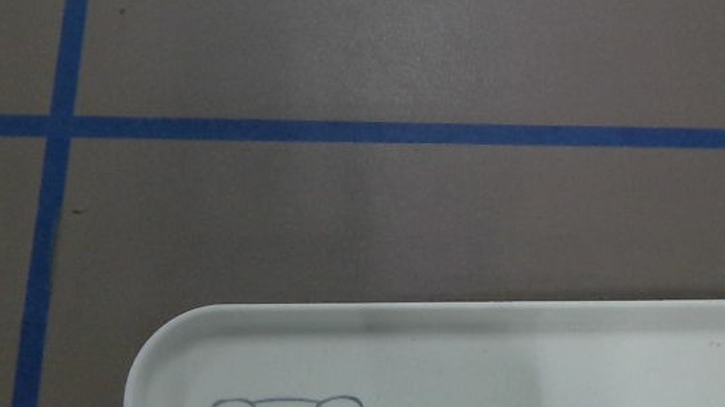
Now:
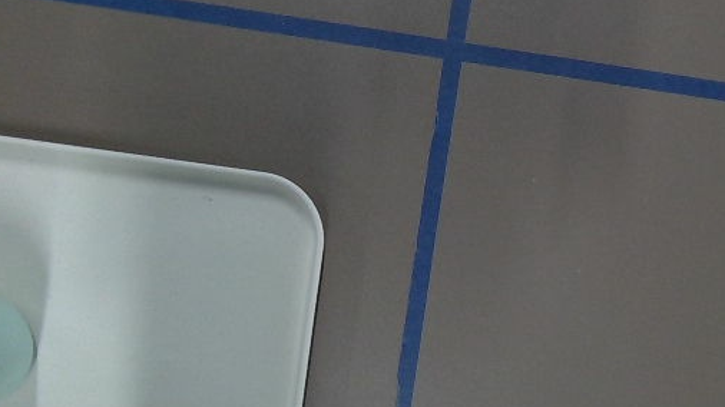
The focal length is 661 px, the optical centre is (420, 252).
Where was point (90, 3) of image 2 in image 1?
[530, 142]
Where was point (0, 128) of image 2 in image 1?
[451, 297]
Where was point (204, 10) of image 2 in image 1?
[653, 134]
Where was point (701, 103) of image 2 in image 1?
out of view
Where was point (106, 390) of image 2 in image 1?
out of view
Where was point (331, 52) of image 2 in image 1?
out of view
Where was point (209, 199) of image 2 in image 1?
[717, 344]
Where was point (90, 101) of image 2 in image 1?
[551, 249]
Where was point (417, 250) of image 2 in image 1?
out of view
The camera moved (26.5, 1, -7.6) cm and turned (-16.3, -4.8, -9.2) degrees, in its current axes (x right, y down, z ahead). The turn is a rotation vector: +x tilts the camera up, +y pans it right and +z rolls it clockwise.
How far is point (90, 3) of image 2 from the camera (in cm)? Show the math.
In image 1: (530, 142)
Lens distortion: small
Corrected for the turn = (530, 142) rotated by (16.3, 4.8, 9.2) degrees = (635, -44)
Parallax in x = 635 − 90 = 545 px
Pixels from centre = 635 − 420 = 215 px
Depth = (focal length × move right − pixels from centre × move ahead) / parallax = (661 × 26.5 − 215 × (-7.6)) / 545 = (17516.5 − (-1634)) / 545 = 19150.5 / 545 = 35.1 cm
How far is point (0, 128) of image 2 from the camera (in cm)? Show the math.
In image 1: (451, 297)
Lens distortion: small
Corrected for the turn = (451, 297) rotated by (16.3, 4.8, 9.2) degrees = (516, 116)
Parallax in x = 516 − 0 = 516 px
Pixels from centre = 516 − 420 = 96 px
Depth = (focal length × move right − pixels from centre × move ahead) / parallax = (661 × 26.5 − 96 × (-7.6)) / 516 = (17516.5 − (-729.6)) / 516 = 18246.1 / 516 = 35.4 cm
